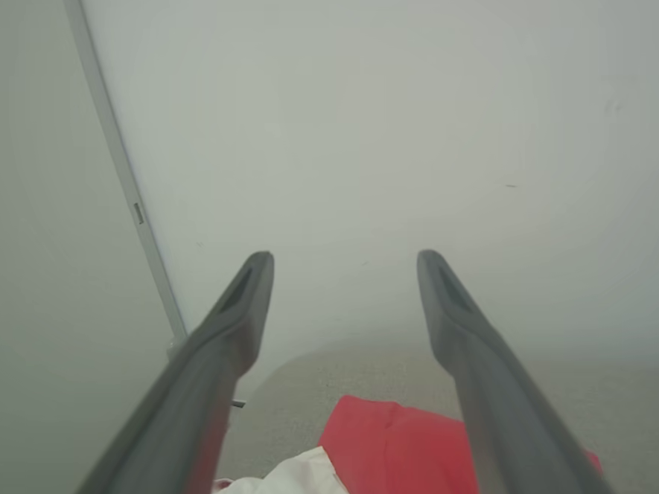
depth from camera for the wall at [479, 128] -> 17.4 inches
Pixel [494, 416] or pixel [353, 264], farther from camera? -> pixel [353, 264]
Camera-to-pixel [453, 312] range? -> 3.1 inches
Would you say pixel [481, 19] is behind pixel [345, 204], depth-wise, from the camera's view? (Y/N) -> N
